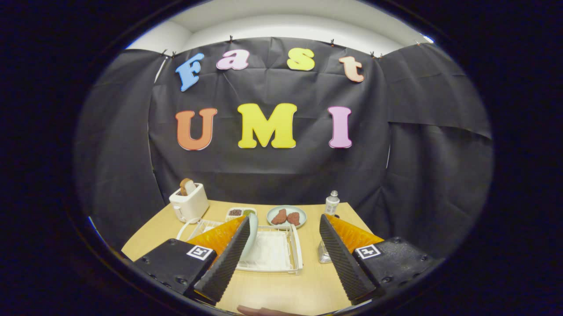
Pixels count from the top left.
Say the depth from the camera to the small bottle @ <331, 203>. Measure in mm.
547
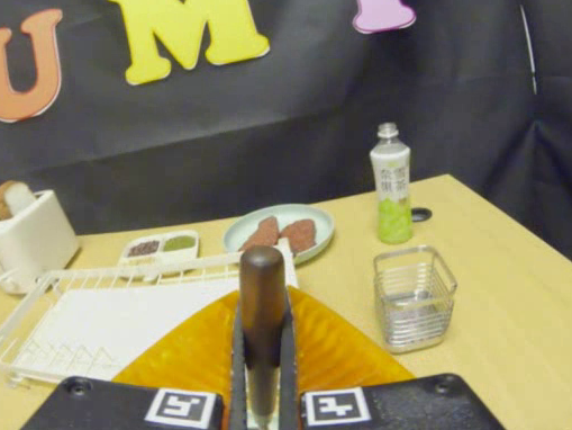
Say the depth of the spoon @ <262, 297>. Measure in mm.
104
